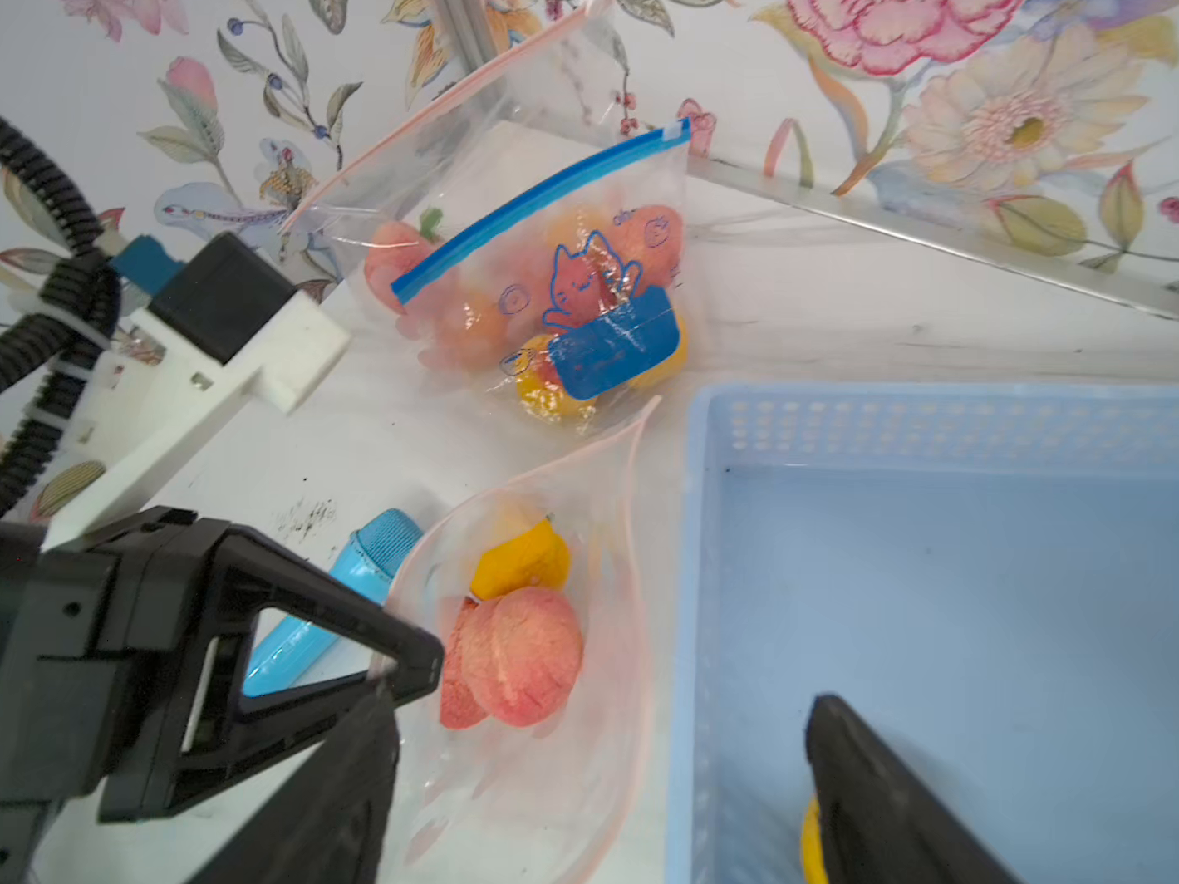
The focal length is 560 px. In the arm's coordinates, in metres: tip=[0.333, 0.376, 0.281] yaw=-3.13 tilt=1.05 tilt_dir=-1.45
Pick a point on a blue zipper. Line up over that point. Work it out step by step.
Blue zipper: at (584, 173)
Going straight down, the gripper lands at: (682, 775)
Error right in the image ≈ -0.034 m
Error up in the image ≈ 0.317 m
Image right, in the arm's axes = (cos(yaw), sin(yaw)) = (cos(-3.13), sin(-3.13)) = (-1.000, -0.012)
Image up, in the arm's axes = (-sin(yaw), cos(yaw)) = (0.012, -1.000)
Move = error right · image right + error up · image up = -0.034 · (-1.000, -0.012) + 0.317 · (0.012, -1.000) = (0.038, -0.317) m
Target = tip + move = (0.333, 0.376) + (0.038, -0.317) = (0.371, 0.059) m
Length of the move = √(0.038² + (-0.317)²) = 0.319 m
Lined up before moving (within 0.02 m)? 0.319 ≥ 0.02, so no
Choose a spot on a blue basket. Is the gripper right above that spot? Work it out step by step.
Blue basket: at (1093, 585)
Going straight down, the gripper lands at: (682, 775)
Error right in the image ≈ 0.233 m
Error up in the image ≈ 0.087 m
Image right, in the arm's axes = (cos(yaw), sin(yaw)) = (cos(-3.13), sin(-3.13)) = (-1.000, -0.012)
Image up, in the arm's axes = (-sin(yaw), cos(yaw)) = (0.012, -1.000)
Move = error right · image right + error up · image up = 0.233 · (-1.000, -0.012) + 0.087 · (0.012, -1.000) = (-0.232, -0.090) m
Target = tip + move = (0.333, 0.376) + (-0.232, -0.090) = (0.101, 0.286) m
Length of the move = √((-0.232)² + (-0.090)²) = 0.249 m
Lined up (within 0.02 m)? 0.249 ≥ 0.02, so no
